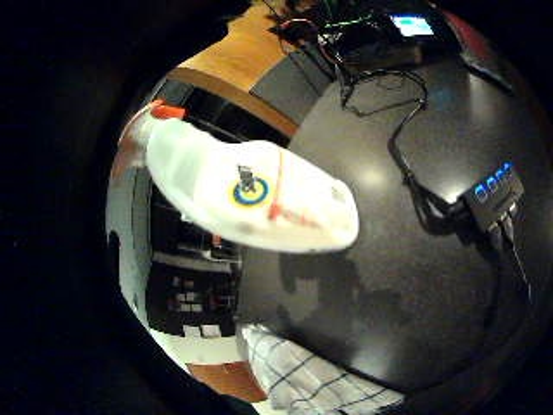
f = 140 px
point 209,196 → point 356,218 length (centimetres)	15.4
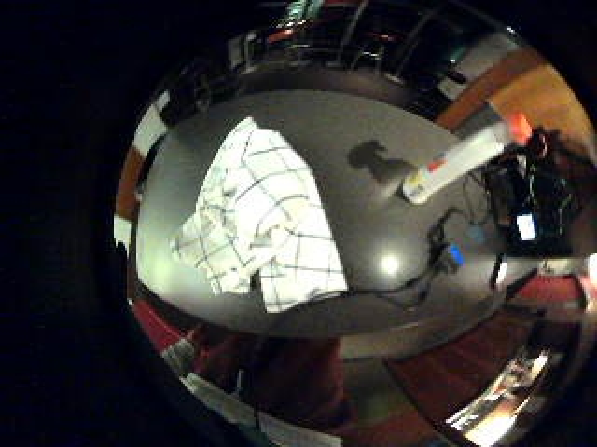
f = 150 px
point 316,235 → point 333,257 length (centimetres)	4.7
